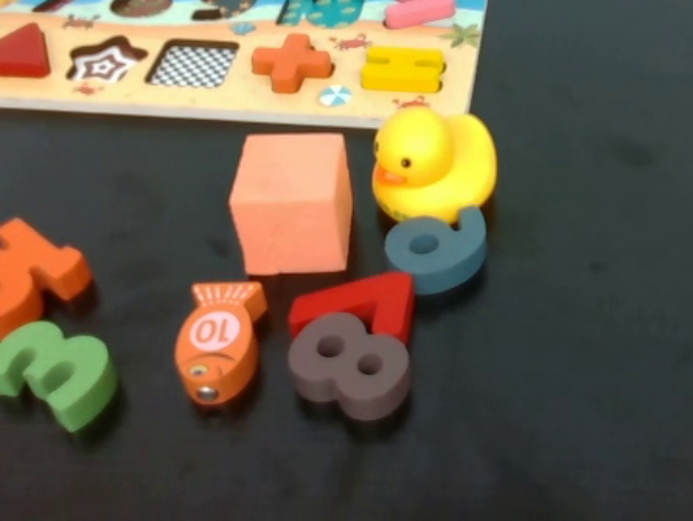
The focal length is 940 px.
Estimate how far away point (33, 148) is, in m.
0.320
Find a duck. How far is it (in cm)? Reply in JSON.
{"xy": [432, 165], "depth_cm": 27.6}
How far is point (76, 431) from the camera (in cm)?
24.2
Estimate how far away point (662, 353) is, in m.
0.261
